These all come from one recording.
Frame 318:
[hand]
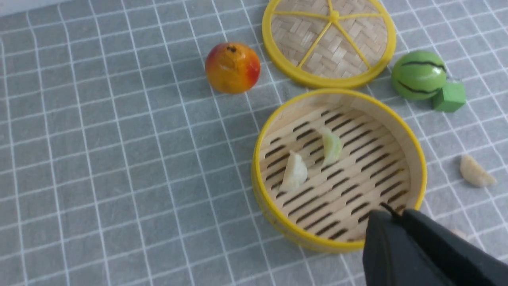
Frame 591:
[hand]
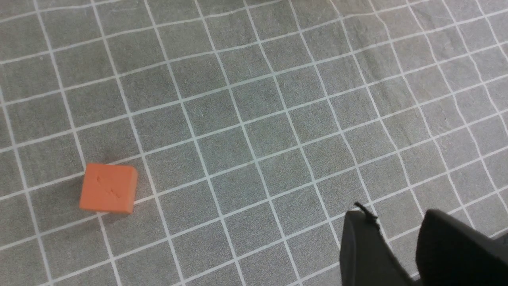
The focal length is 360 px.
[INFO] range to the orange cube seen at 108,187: 278 millimetres.
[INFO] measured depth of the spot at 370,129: 382 millimetres.
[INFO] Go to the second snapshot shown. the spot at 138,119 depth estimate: 330 millimetres.
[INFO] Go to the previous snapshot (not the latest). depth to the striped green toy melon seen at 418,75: 530 millimetres.
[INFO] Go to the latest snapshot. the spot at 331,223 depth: 347 millimetres.
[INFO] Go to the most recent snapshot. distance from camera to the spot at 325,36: 397 millimetres.
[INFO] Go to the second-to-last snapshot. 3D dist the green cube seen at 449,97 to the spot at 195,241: 435 millimetres.
